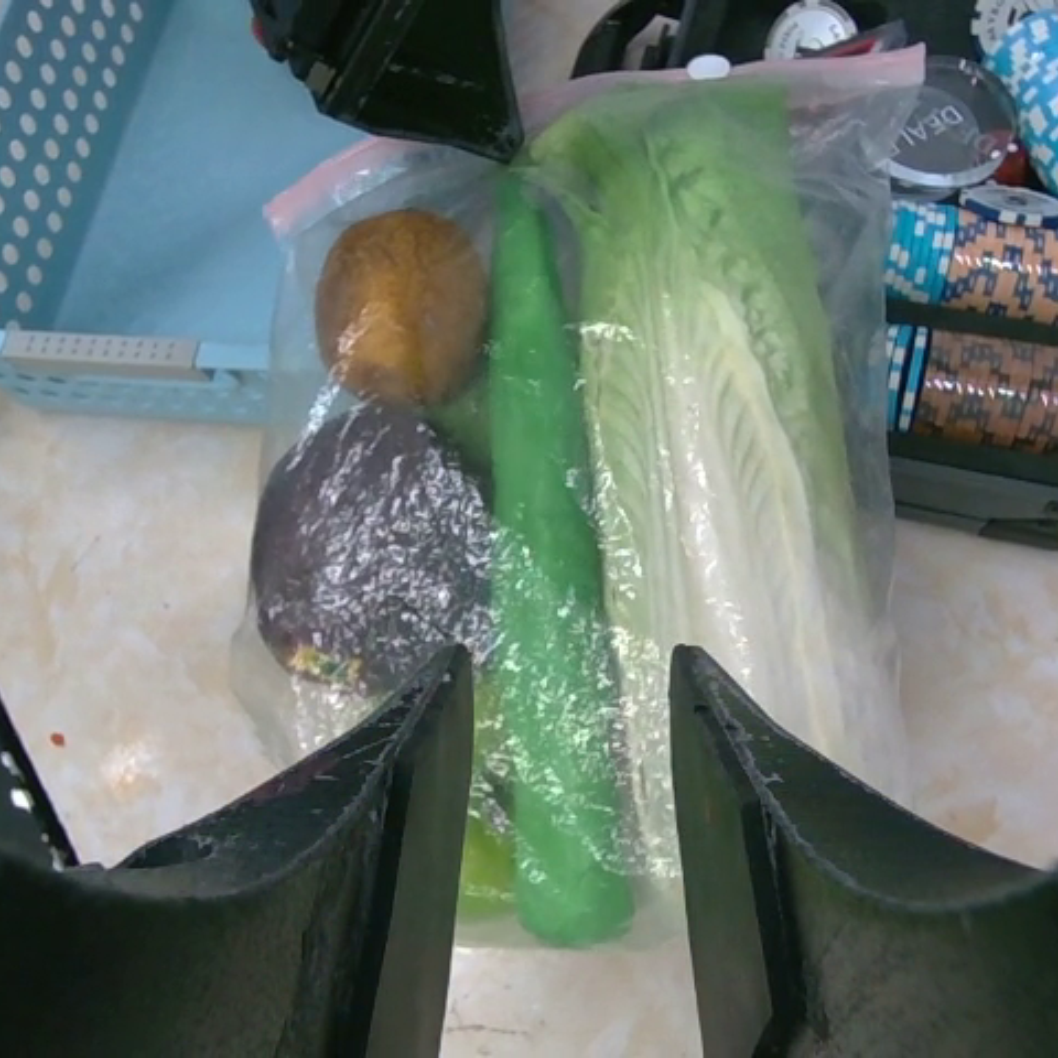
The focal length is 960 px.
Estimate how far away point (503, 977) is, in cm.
33.7
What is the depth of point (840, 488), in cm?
26.0
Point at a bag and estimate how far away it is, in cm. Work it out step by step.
Position in the image: (574, 490)
Opposite edges: (262, 488), (890, 502)
Apparent span = √((890 - 262)² + (502 - 488)²) = 628 px
Actual span ≈ 18.1 cm
Distance from the camera = focal length × actual span / apparent span = 960 × 18.1 / 628 = 27.7 cm
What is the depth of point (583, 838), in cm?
23.8
